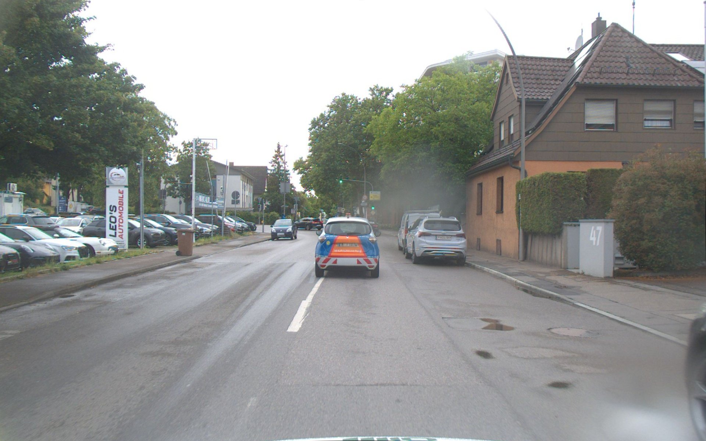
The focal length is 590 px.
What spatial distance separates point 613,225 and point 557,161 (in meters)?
7.36

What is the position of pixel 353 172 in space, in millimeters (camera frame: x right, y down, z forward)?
(-676, -5359, 75649)

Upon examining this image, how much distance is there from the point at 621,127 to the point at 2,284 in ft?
68.4

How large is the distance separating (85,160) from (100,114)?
104cm

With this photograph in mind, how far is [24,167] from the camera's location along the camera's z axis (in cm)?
1264

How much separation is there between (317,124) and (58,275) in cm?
6107

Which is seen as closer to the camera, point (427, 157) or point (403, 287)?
point (403, 287)

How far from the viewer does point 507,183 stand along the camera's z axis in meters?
24.3

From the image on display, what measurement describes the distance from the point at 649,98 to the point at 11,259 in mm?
22290

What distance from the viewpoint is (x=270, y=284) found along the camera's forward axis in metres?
14.0

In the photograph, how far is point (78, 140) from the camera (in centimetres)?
1230

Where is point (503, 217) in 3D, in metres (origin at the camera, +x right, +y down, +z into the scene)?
(6.10, 0.00, 24.95)

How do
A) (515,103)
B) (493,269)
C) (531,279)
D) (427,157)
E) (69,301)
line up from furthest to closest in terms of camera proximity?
(427,157)
(515,103)
(493,269)
(531,279)
(69,301)

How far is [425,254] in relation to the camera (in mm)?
21030

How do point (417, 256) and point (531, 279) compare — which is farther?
point (417, 256)

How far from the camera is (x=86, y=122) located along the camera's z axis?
39.3ft

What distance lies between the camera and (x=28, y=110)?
11.2 metres

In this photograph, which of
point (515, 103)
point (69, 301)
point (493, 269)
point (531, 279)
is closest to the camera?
point (69, 301)

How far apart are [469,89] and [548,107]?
32.6 ft

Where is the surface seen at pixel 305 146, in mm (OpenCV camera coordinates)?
(-6767, -8409, 74638)

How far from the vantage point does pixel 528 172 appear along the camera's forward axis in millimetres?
22563

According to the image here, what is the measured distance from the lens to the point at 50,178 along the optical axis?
1320 centimetres

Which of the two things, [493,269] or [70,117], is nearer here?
[70,117]
